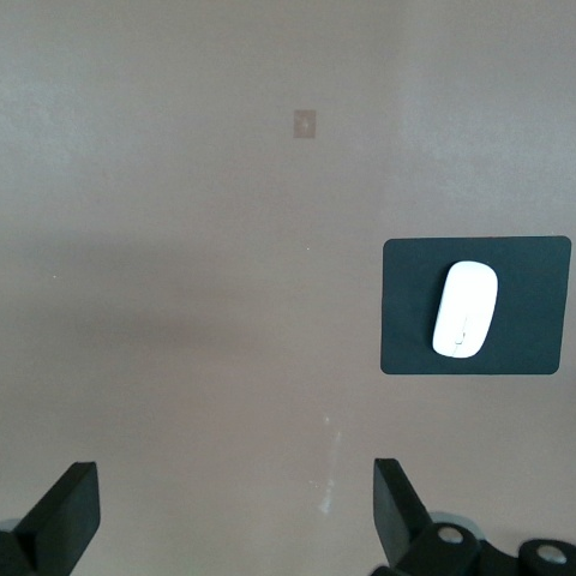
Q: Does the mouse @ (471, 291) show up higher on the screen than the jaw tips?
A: yes
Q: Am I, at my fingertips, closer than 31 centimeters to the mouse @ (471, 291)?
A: no
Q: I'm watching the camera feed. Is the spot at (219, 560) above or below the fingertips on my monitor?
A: below
